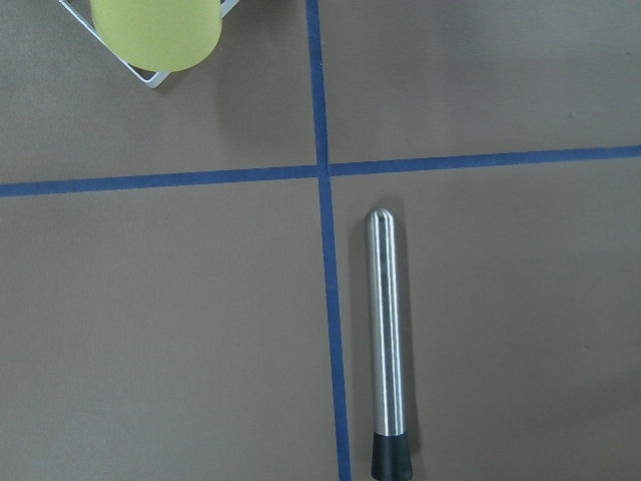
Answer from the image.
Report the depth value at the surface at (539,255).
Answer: 38.2 cm
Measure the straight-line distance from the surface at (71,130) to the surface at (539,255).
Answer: 38.6 cm
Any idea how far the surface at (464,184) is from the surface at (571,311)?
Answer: 13.8 cm
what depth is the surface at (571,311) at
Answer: 38.4 cm
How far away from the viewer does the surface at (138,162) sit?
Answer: 36.5 cm
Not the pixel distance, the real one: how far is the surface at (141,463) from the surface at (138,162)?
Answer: 23.8 cm
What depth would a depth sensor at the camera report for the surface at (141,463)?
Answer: 36.8 cm
